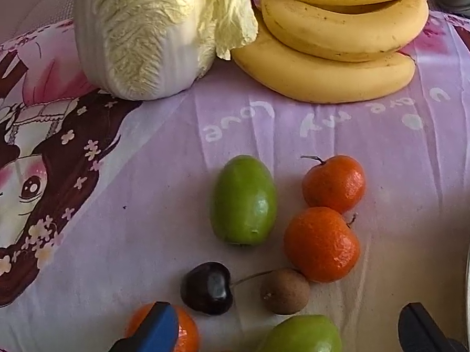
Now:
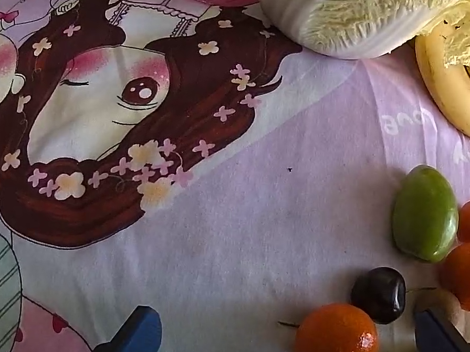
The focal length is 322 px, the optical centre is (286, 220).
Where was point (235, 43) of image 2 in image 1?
[86, 124]
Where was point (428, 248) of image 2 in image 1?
[240, 233]
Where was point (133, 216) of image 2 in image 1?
[34, 274]
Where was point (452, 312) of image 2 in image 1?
[288, 288]
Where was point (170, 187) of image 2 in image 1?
[51, 248]
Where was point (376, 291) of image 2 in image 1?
[194, 287]
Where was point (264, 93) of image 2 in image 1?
[107, 154]
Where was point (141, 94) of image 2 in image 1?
[31, 189]
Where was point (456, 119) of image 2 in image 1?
[298, 94]
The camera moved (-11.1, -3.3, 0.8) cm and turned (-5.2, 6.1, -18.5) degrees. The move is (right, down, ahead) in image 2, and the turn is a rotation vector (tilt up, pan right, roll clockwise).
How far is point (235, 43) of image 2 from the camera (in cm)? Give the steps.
Match in image 1: (86, 124)
Lens distortion: too large to triangulate
Depth by eye ≈ 17.7 cm
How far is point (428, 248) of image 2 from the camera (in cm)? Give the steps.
Match in image 1: (240, 233)
Lens distortion: too large to triangulate
Depth by eye ≈ 14.8 cm
